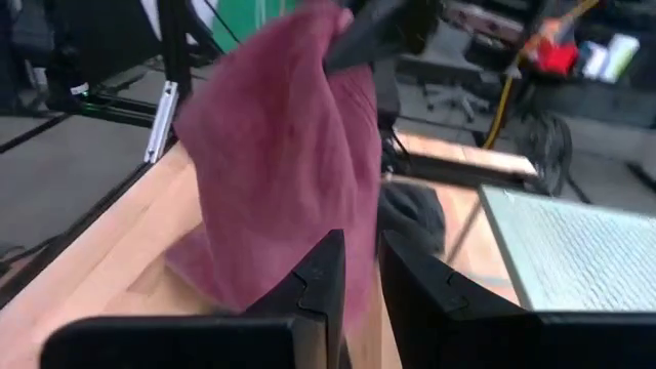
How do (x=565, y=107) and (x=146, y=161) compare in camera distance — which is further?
(x=565, y=107)

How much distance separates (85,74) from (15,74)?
7.615 ft

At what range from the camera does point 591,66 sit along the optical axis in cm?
193.5

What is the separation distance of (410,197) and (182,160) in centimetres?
41.0

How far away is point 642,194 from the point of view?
2550 mm

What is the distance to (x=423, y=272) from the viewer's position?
0.242 ft

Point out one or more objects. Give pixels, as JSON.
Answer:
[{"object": "maroon cloth", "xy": [282, 175]}]

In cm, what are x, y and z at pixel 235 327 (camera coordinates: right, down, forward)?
(-1.0, 1.5, 3.4)

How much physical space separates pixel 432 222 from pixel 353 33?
38.6 cm

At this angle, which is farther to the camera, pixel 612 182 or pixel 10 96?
pixel 612 182

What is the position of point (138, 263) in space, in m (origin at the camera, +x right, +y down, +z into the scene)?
(-0.246, 0.099, 0.414)

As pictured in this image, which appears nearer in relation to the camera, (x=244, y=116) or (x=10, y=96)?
(x=244, y=116)

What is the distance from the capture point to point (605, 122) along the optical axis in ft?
11.75

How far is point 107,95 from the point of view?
71.1cm

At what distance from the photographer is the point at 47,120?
2.19 m

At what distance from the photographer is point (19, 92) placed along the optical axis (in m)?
2.29

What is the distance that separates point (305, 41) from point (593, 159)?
3631mm

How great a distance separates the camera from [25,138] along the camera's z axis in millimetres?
2003
